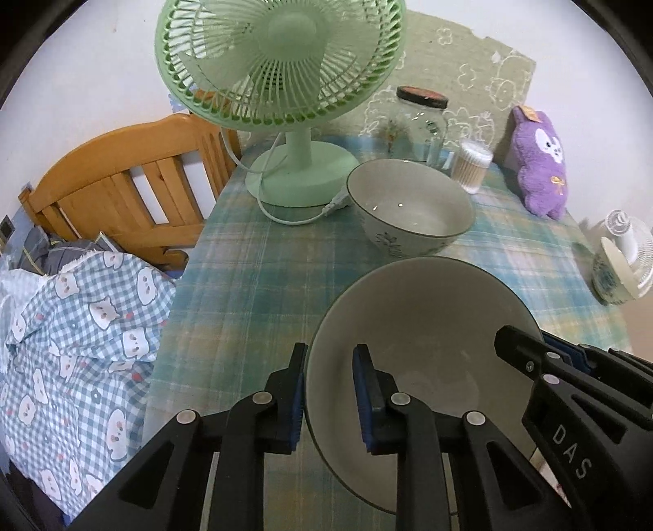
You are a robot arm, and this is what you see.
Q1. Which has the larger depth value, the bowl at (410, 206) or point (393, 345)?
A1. The bowl at (410, 206), by depth.

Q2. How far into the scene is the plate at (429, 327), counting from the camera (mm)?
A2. It's about 139 mm away.

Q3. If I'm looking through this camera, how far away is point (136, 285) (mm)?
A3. Roughly 514 mm.

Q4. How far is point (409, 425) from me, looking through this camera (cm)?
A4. Close to 6.5 cm.

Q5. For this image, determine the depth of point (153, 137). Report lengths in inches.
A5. 13.2 in from the camera.

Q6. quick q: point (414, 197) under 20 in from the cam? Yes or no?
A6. yes

